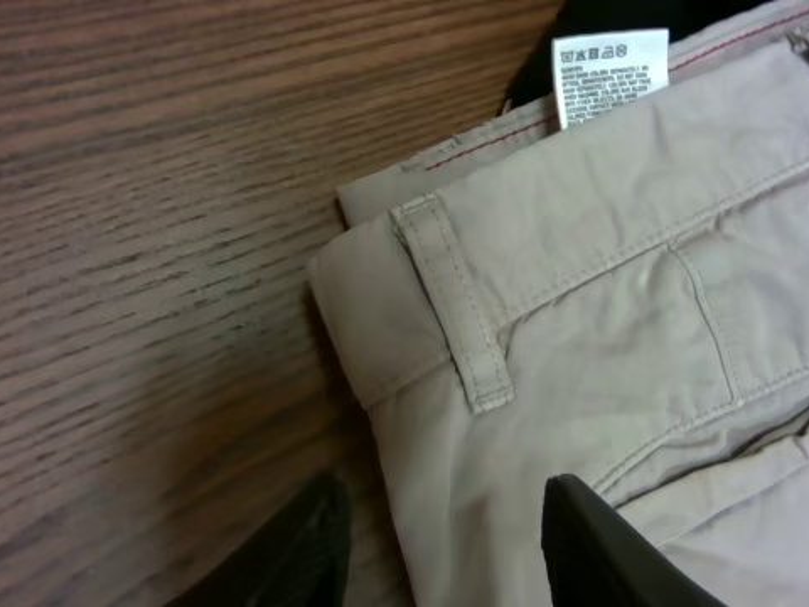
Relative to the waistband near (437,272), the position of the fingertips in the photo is lower.
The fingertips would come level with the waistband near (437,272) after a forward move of 6.0 cm.
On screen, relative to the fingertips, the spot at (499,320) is higher.
